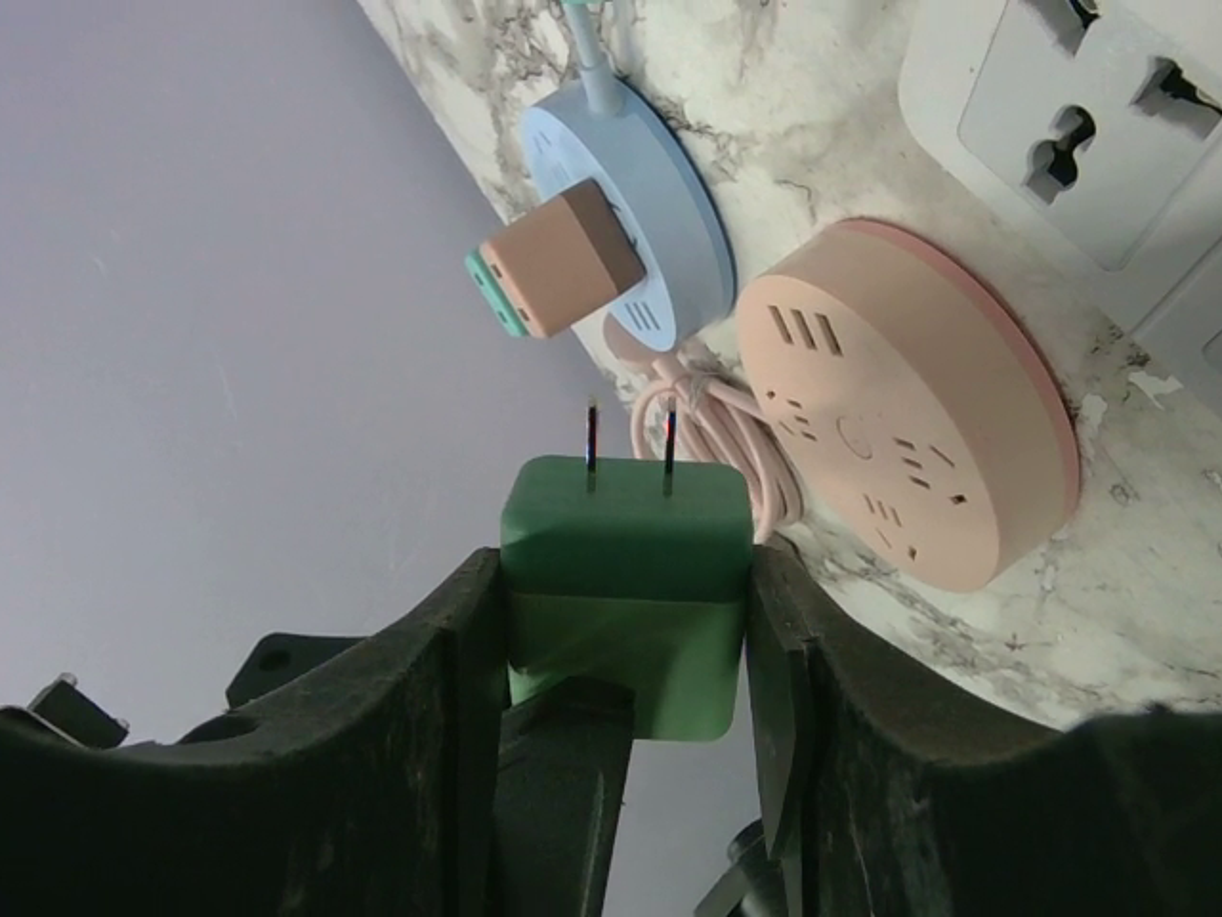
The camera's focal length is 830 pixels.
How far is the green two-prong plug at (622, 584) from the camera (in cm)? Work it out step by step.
Physical span ≈ 3.9 cm
Edges: (615, 683), (632, 458)
Apparent span = √((632 − 615)² + (683 − 458)²) = 226 px
Distance from the camera = focal length × physical span / apparent span = 830 × 3.9 / 226 = 14.3 cm
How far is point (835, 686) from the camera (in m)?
0.085
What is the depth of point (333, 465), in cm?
62.3
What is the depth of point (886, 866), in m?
0.062
